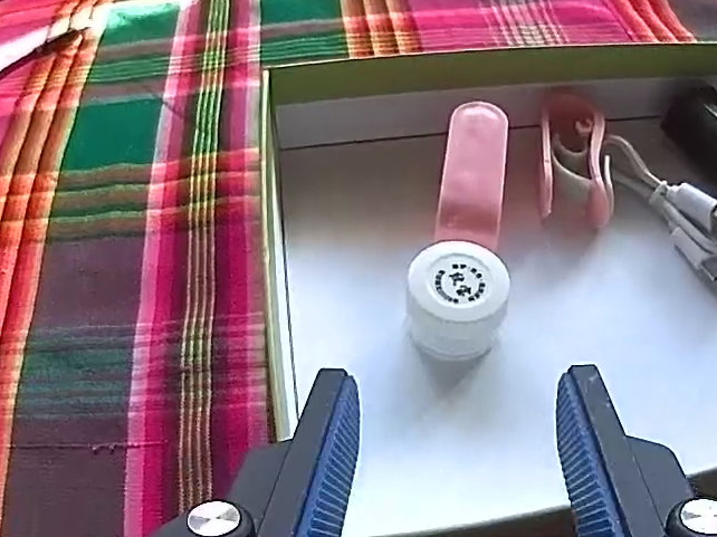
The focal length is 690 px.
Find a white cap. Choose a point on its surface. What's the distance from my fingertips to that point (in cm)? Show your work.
Where the fingertips would meet: at (453, 390), depth: about 13.1 cm
White cap: at (457, 286), depth: about 17.4 cm
Ahead = object depth - fingertip depth = 17.4 - 13.1 = 4.3 cm
Right of the fingertips: about 0.1 cm
Down from the fingertips: about -1.6 cm
Distance = sqrt(ahead^2 + right^2 + down^2) = sqrt(4.3^2 + 0.1^2 + (-1.6)^2) = 4.6 cm
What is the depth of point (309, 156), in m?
0.226
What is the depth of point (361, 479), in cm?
15.6
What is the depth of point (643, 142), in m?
0.244
